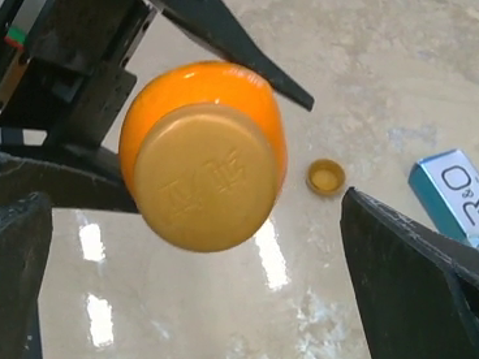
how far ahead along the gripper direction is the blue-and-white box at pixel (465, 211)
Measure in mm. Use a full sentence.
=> Projected onto the approach axis, the distance from the fingertips to the blue-and-white box at pixel (465, 211) comes to 177 mm.
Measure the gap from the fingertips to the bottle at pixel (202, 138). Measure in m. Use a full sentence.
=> The distance from the fingertips to the bottle at pixel (202, 138) is 0.024 m.
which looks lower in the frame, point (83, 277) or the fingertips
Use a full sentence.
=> Point (83, 277) is lower in the frame.
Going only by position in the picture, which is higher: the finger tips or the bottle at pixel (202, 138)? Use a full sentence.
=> In the picture, the bottle at pixel (202, 138) appears higher than the finger tips.
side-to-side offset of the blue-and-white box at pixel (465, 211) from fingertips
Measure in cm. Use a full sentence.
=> The left-right offset of the blue-and-white box at pixel (465, 211) with respect to the end effector is 25.5 cm right.
